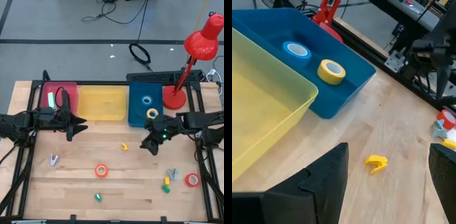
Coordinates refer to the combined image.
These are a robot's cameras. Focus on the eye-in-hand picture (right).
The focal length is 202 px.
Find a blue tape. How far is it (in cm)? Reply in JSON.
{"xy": [297, 50], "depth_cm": 43.6}
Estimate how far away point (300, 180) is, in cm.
6.5
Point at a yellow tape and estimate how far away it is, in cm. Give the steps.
Pixel: (331, 71)
Endpoints: (319, 66), (343, 78)
Size in pixels = sqrt((343 - 319)**2 + (78 - 66)**2) = 27 px
Actual size ~ 5.9 cm
Depth = focal length * actual size / size in pixels = 202 * 5.9 / 27 = 44.1 cm
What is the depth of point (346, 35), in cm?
67.4
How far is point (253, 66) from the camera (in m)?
0.34
